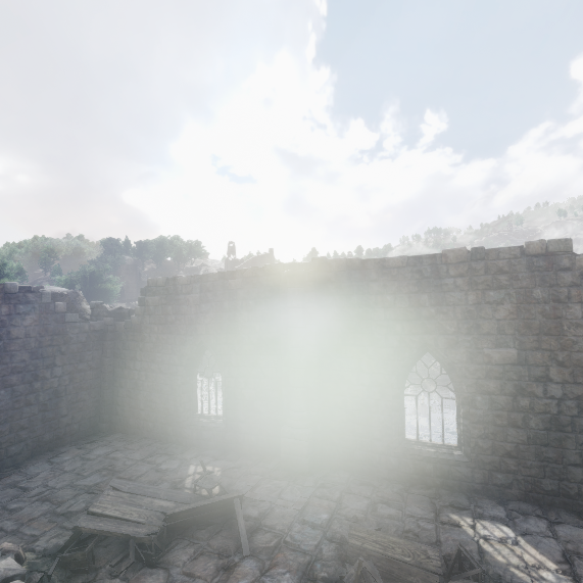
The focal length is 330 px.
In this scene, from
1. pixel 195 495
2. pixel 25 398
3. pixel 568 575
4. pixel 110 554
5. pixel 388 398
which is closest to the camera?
pixel 568 575

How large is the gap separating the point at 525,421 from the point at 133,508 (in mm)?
10348

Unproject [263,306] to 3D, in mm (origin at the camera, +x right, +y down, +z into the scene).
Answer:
(-998, 575, 12056)

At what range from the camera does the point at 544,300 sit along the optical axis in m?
8.59

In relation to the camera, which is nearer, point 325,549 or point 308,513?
point 325,549

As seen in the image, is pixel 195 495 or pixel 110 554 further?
pixel 195 495

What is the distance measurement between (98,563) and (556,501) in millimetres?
11151

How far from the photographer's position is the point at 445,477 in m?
9.41

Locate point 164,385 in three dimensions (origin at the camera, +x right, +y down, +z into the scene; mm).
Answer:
(-5287, 3950, 13858)

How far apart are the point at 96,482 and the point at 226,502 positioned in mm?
5327

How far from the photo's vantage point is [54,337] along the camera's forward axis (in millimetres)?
13290

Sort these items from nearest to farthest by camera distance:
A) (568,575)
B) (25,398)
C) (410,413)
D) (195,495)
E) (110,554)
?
(568,575), (110,554), (195,495), (25,398), (410,413)

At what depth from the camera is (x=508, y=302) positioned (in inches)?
350

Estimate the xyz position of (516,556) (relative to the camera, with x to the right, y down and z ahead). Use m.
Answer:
(4.74, 5.60, 6.81)

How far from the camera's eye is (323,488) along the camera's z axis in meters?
9.64

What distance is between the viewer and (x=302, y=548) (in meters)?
7.32

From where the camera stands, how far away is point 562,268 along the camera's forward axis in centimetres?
843

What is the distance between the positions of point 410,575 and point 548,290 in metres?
7.49

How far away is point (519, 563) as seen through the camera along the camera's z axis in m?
6.65

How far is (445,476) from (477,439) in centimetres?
145

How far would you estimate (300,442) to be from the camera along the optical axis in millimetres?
10521

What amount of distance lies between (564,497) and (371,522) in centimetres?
506

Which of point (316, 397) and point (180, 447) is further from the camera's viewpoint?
point (180, 447)
